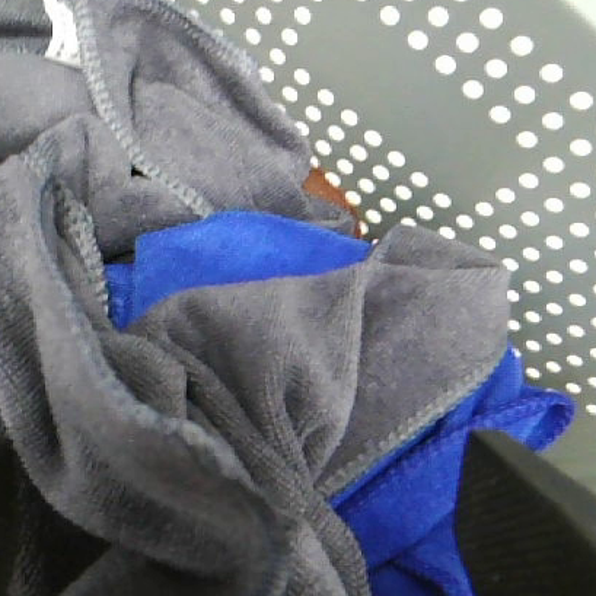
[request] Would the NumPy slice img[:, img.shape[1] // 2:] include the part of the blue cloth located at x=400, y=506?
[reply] yes
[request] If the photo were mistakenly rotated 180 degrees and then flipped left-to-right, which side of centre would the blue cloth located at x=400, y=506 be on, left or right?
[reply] right
